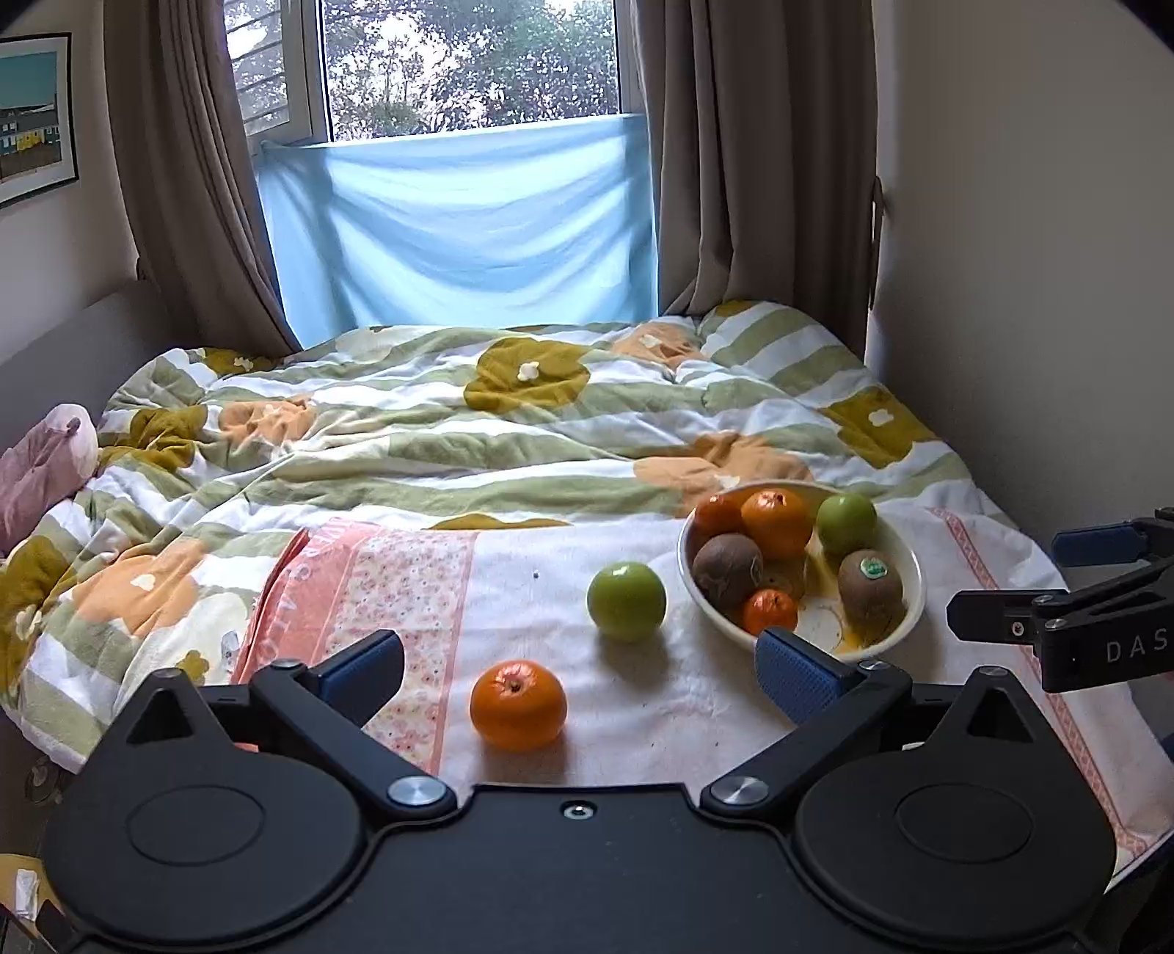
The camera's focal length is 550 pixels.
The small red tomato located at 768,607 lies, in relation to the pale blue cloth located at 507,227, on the right side of it in the image.
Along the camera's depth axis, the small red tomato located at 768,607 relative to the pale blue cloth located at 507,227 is closer.
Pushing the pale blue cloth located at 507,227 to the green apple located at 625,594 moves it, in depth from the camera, closer
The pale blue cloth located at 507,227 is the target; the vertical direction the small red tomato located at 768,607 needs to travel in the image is up.
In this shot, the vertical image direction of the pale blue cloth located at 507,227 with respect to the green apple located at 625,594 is up.
